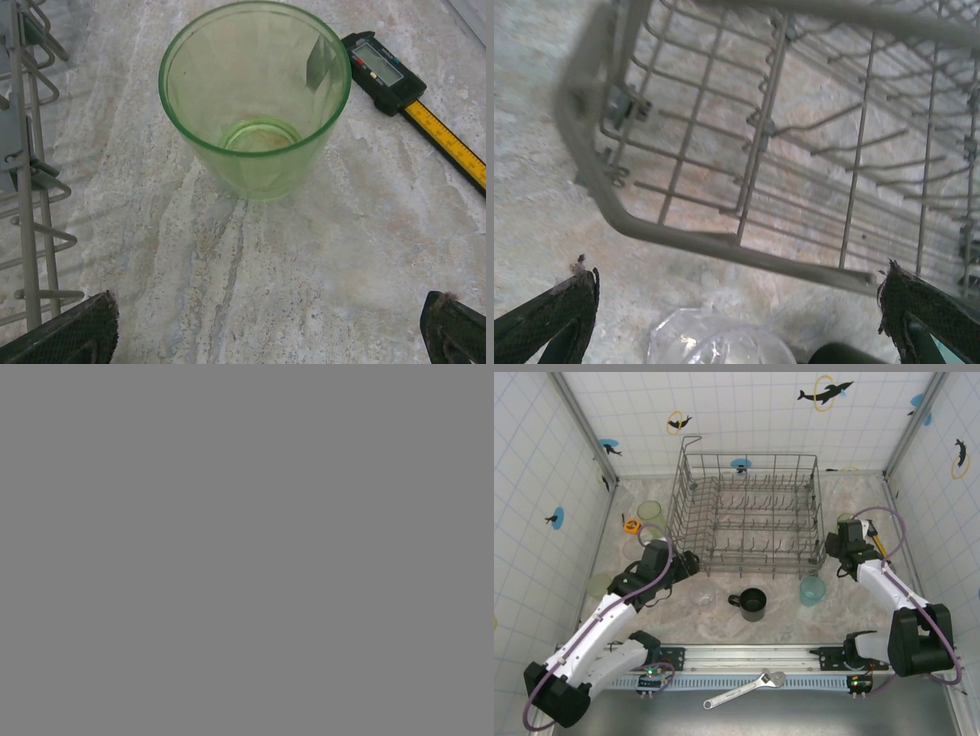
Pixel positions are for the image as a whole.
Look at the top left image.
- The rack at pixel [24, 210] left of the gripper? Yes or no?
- yes
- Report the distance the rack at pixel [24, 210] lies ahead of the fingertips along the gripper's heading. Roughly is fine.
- 4 centimeters forward.
